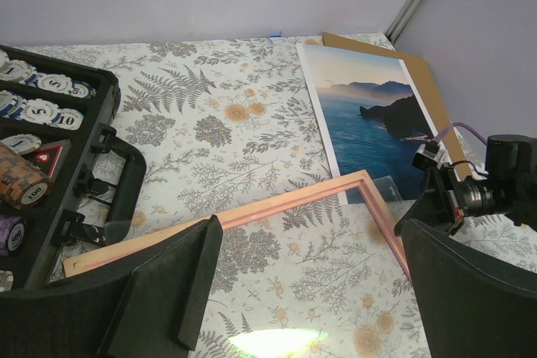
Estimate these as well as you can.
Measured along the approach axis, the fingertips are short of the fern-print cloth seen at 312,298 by 7.9 centimeters.
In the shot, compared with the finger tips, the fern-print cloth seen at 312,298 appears lower.
